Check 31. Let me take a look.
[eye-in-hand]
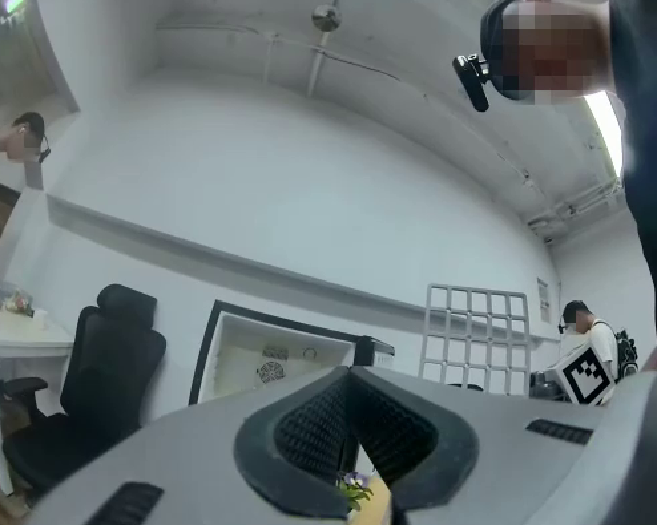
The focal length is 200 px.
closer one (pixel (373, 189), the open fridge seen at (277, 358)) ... The open fridge seen at (277, 358)
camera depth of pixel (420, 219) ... 1442mm
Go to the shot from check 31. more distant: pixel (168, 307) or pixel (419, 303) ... Pixel (419, 303)
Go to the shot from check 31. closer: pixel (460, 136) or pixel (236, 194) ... Pixel (236, 194)
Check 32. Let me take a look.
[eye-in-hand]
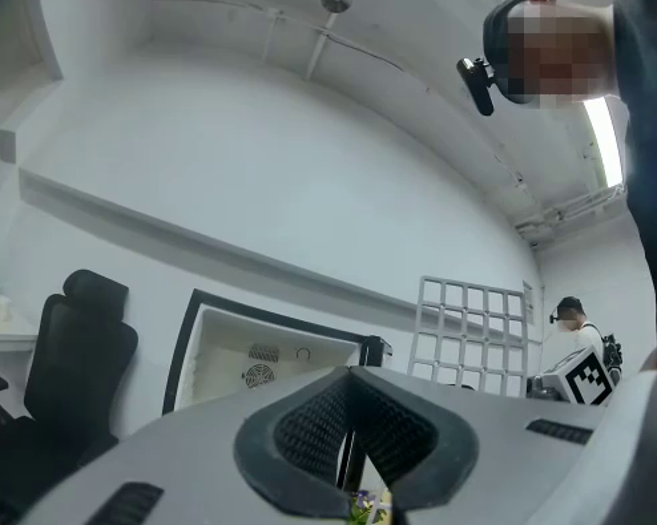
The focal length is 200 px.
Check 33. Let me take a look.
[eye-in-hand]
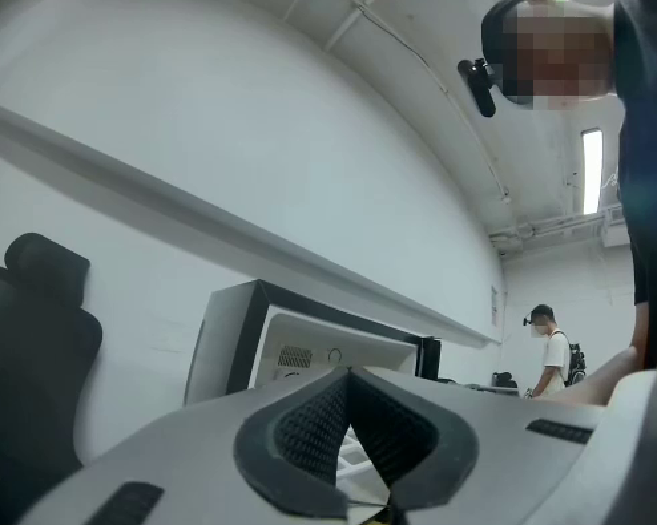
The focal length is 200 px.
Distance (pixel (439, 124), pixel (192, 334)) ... 2408mm
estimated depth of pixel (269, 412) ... 62mm
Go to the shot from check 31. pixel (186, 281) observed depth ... 1019mm
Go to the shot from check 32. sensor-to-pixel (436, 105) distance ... 1387mm
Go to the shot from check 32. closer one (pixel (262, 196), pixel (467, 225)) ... Pixel (262, 196)
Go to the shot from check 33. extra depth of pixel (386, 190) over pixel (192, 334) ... 576mm
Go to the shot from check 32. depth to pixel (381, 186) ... 1344mm
